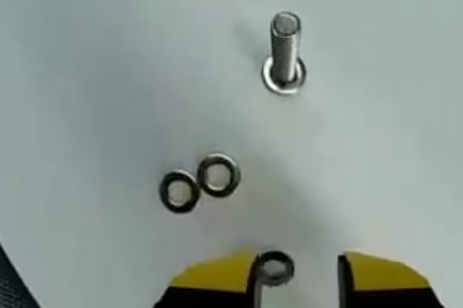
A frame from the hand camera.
width (the small metal washer at (216, 160)): 0.020m
